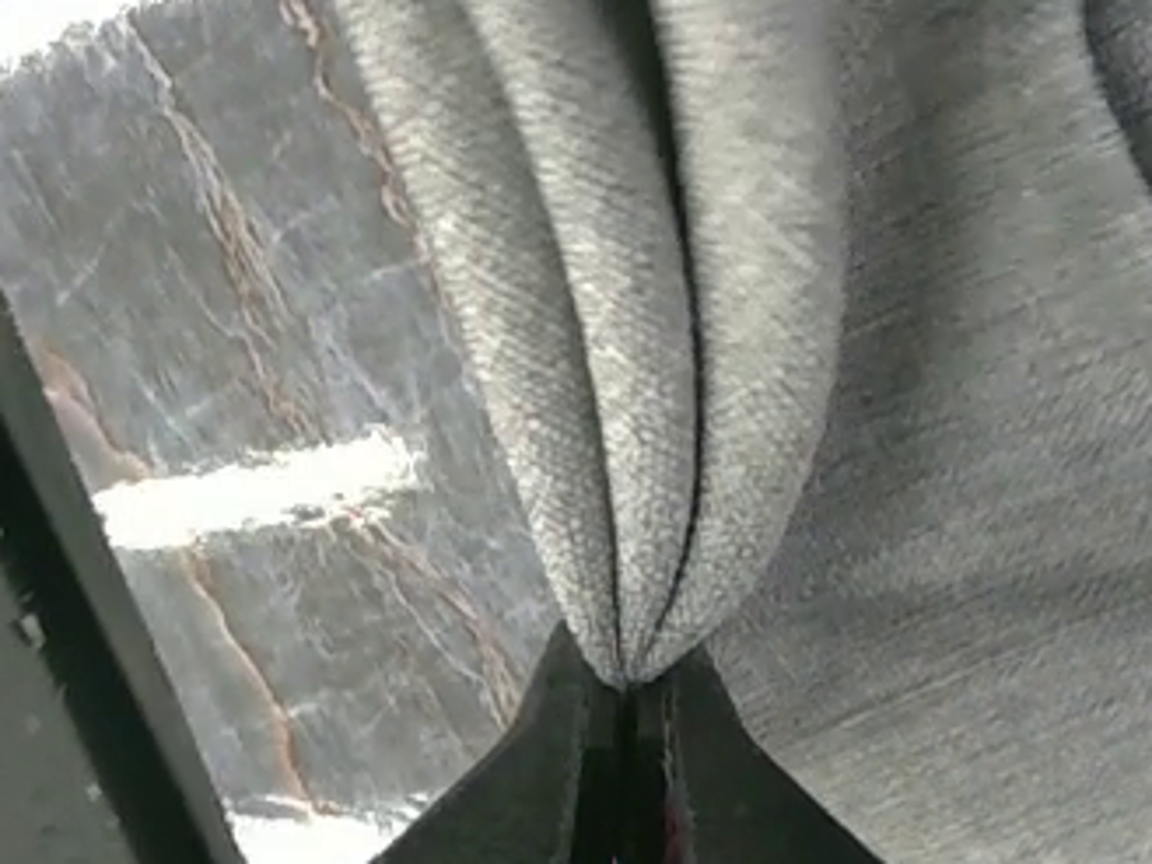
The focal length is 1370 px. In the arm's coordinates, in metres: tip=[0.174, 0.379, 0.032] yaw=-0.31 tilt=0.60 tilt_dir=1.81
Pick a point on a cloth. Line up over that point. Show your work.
Cloth: pixel (1073, 281)
Going straight down, the gripper lands at: (691, 584)
Error right in the picture ≈ 0.041 m
Error up in the picture ≈ 0.042 m
Picture right, in the arm's axes = (cos(yaw), sin(yaw)) = (cos(-0.31), sin(-0.31)) = (0.952, -0.305)
Picture up, in the arm's axes = (-sin(yaw), cos(yaw)) = (0.305, 0.952)
Move = error right * picture right + error up * picture up = 0.041 * (0.952, -0.305) + 0.042 * (0.305, 0.952) = (0.052, 0.027) m
New position = tip + move = (0.174, 0.379) + (0.052, 0.027) = (0.226, 0.406) m
Length of the move = sqrt(0.052^2 + 0.027^2) = 0.059 m
Lined up before the move (within 0.02 m)? 0.059 >= 0.02, so no
